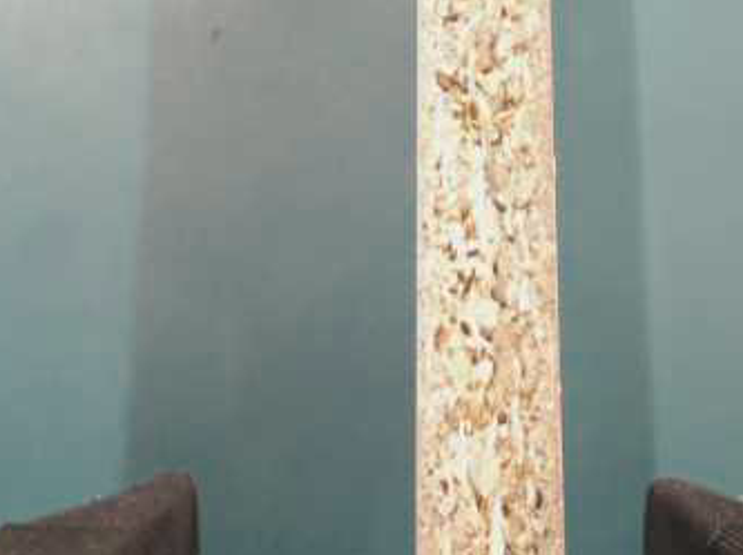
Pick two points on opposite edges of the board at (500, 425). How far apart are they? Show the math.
True span ≈ 1.5 cm
Edges: (416, 425), (561, 425)
Span in pixels = 561 − 416 = 145 px
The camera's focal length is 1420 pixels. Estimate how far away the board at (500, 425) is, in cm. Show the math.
Distance = focal length × true span ÷ span in pixels = 1420 × 1.5 ÷ 145 = 14.7 cm
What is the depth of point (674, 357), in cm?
20.0
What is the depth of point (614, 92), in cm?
21.1
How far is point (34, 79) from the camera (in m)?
0.213
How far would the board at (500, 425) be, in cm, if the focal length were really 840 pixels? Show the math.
Distance = focal length × true span ÷ span in pixels = 840 × 1.5 ÷ 145 = 8.7 cm
